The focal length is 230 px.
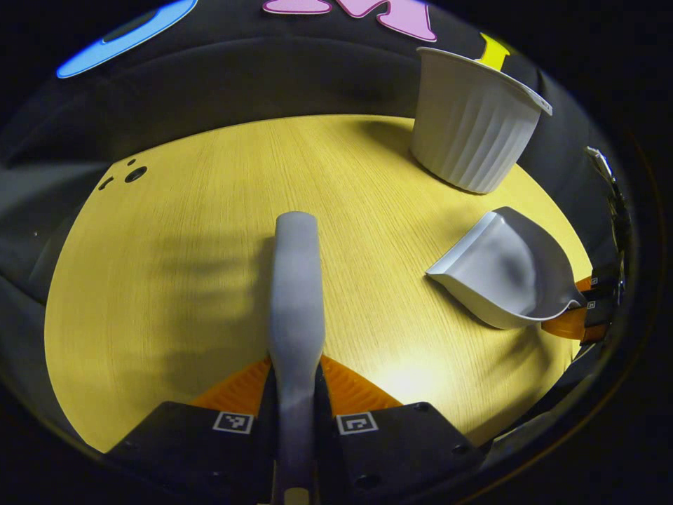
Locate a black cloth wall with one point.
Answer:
(242,85)

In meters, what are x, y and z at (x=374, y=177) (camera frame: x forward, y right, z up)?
(0.301, 0.057, 0.119)

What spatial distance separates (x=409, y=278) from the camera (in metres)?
0.22

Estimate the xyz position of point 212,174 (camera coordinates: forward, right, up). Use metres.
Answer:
(0.278, -0.180, 0.135)

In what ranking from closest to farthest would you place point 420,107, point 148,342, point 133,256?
1. point 148,342
2. point 133,256
3. point 420,107

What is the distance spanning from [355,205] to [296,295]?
17.0 cm

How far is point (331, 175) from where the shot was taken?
11.56 inches

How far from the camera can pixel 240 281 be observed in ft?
0.64

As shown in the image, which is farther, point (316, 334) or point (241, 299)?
point (241, 299)

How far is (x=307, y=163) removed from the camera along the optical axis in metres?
0.30

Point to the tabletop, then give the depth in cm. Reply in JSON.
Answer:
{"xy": [186, 281], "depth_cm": 18.4}

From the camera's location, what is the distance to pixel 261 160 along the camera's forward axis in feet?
0.99

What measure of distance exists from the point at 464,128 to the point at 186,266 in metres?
0.39

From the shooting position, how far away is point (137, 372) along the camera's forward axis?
0.12 m

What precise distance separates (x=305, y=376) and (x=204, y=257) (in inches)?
6.74

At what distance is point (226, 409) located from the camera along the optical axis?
6.9cm

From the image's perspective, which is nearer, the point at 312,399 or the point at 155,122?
the point at 312,399

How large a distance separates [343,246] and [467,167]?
0.24 m

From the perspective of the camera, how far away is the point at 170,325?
6.14 inches
